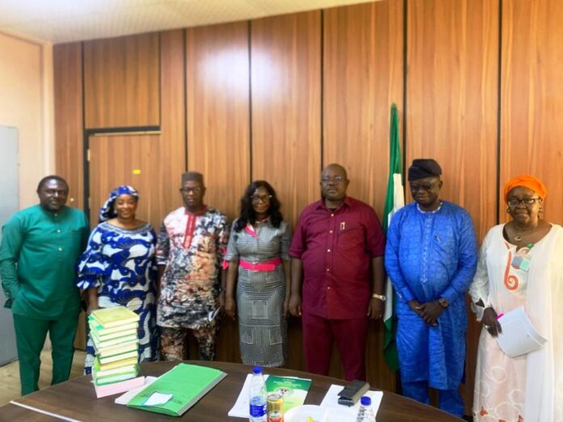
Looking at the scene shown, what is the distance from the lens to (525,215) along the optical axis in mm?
2350

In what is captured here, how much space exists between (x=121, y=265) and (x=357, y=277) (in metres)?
1.61

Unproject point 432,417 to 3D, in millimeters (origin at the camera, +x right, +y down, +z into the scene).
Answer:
(546, 748, 1637)

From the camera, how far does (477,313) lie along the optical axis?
2570mm

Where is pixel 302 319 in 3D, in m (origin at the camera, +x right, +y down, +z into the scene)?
(0.15, 0.77, 3.19)

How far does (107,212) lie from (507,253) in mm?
2613

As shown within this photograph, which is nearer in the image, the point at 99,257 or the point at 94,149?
the point at 99,257

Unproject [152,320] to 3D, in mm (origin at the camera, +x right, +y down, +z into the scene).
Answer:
(-958, 814, 3357)

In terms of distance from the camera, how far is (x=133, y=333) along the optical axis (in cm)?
197

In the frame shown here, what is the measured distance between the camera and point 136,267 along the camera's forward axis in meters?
3.17

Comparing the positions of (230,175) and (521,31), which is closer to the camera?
(521,31)

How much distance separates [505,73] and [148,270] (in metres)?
2.81

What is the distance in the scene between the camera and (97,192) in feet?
14.1

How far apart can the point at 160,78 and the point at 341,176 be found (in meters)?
2.01

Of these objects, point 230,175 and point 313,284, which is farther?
point 230,175

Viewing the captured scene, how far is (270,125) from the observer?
12.0 ft

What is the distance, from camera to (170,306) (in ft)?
10.6

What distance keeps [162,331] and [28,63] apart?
2904 millimetres

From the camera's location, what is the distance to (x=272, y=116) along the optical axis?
3.65 metres

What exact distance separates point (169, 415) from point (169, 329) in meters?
1.71

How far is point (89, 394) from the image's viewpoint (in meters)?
1.86
